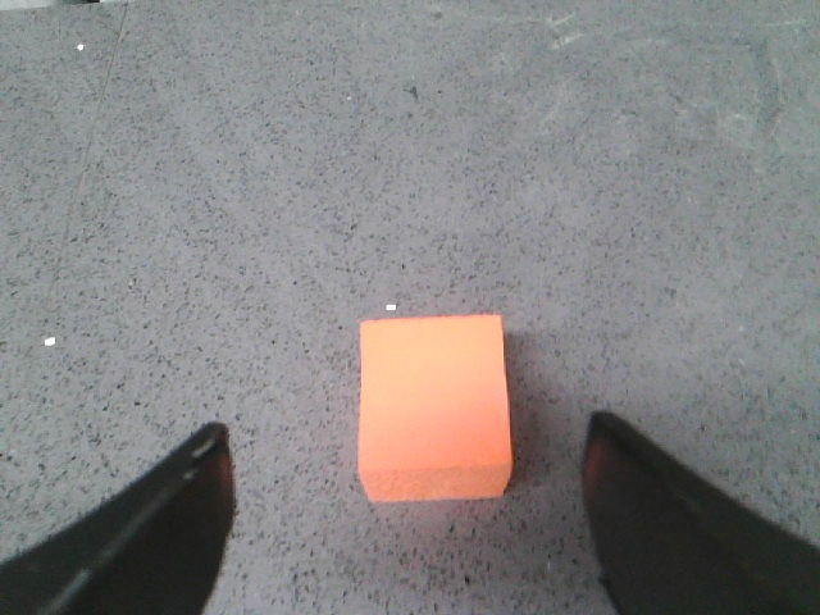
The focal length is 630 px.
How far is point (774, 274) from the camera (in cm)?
34.0
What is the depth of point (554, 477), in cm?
29.3
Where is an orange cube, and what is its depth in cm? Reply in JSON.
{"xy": [433, 417], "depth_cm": 24.5}
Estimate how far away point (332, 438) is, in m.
0.306
